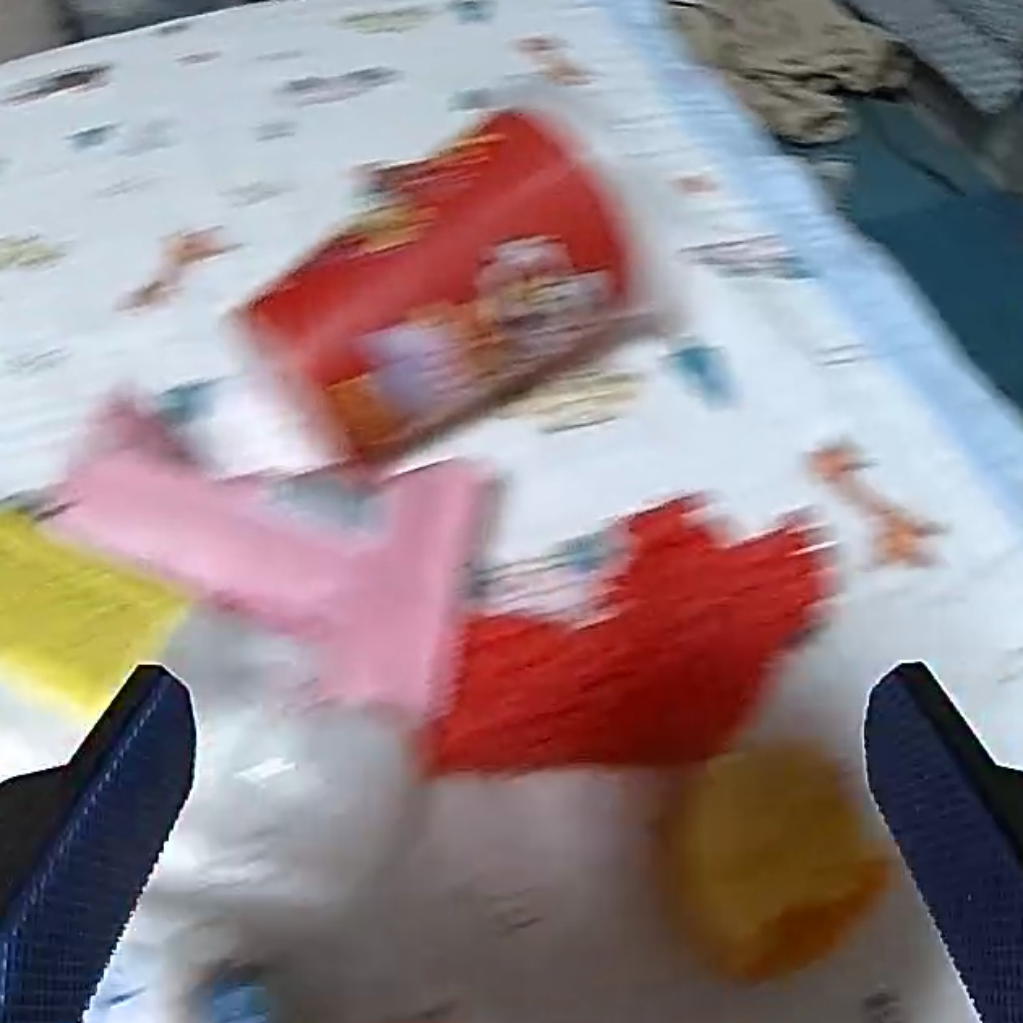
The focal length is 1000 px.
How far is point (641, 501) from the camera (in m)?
0.292
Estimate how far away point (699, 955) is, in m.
0.203
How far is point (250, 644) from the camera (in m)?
0.203
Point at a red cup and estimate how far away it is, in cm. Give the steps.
Position in the image: (485, 265)
Opposite edges: (274, 373), (605, 191)
Span in the image = √((605 − 274)² + (373 − 191)²) = 378 px
Real span ≈ 10.6 cm
Depth = focal length × real span ÷ span in the image = 1000 × 10.6 ÷ 378 = 28.0 cm
